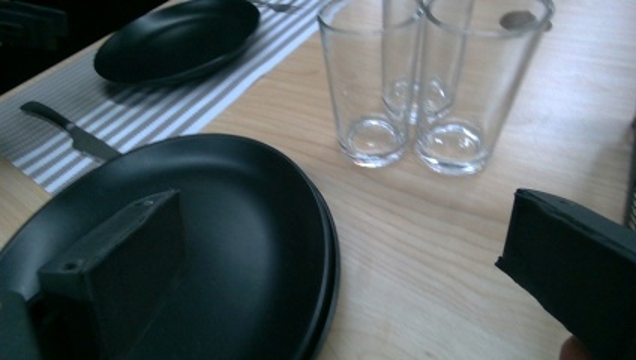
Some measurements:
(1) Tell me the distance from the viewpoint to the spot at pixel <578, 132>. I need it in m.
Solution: 0.250 m.
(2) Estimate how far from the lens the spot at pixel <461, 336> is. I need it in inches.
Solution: 6.8 in.
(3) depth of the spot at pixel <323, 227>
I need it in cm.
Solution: 18.5 cm.
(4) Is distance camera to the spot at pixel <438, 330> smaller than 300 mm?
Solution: Yes.
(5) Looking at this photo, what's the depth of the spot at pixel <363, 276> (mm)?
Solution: 202 mm.
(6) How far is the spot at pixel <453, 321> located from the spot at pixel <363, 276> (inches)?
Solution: 2.2 in.
